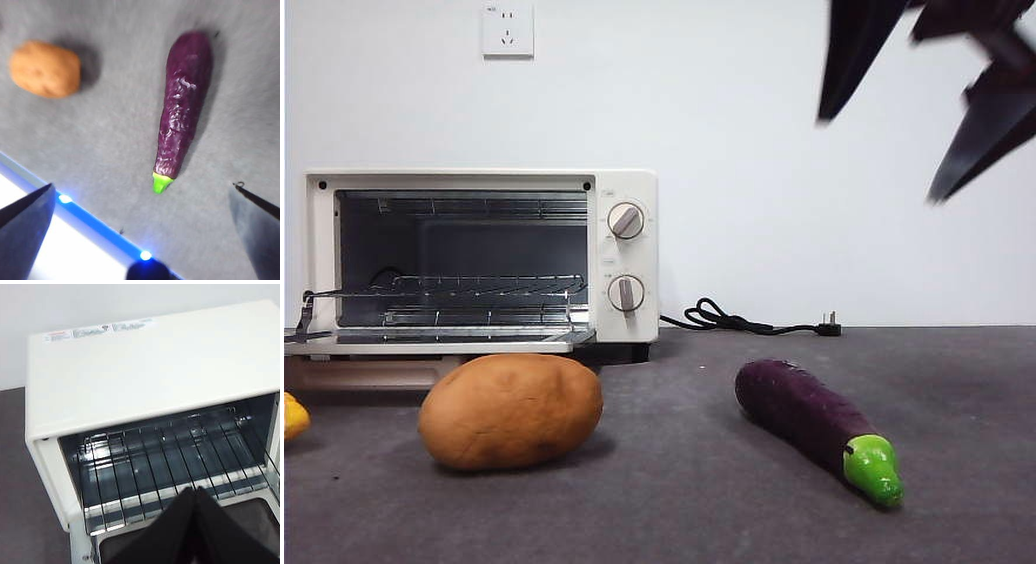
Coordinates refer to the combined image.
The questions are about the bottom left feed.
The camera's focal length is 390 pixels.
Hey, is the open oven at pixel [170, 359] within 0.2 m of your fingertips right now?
No.
